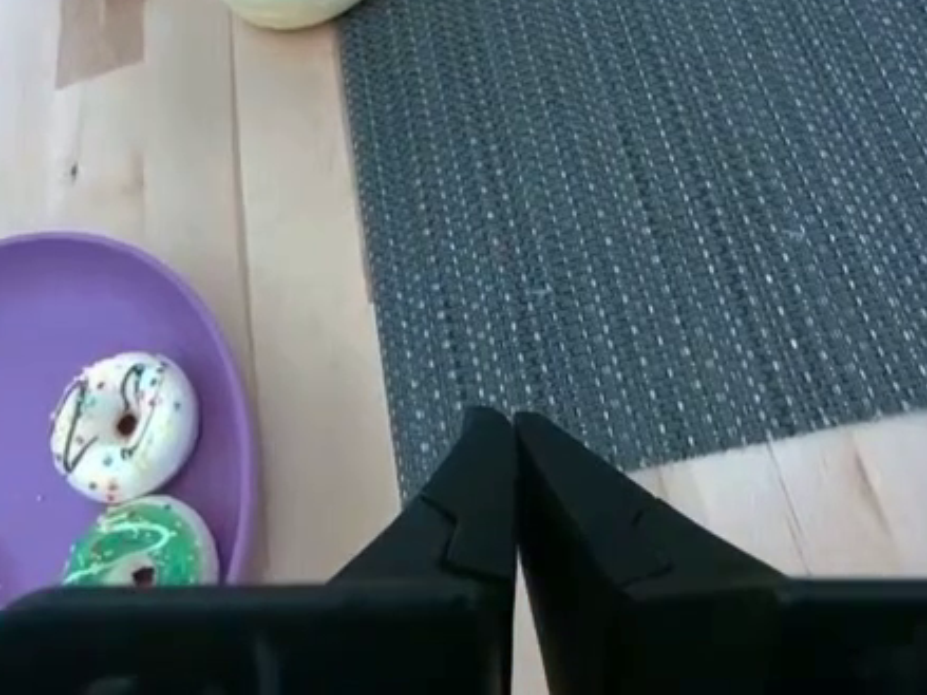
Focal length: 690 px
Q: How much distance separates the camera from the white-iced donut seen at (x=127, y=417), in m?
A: Estimated at 0.217 m.
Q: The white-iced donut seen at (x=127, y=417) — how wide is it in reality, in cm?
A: Approximately 4.5 cm.
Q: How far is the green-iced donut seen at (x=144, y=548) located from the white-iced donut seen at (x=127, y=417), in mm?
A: Approximately 44 mm.
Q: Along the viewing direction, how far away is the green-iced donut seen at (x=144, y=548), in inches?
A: Estimated at 7.7 in.
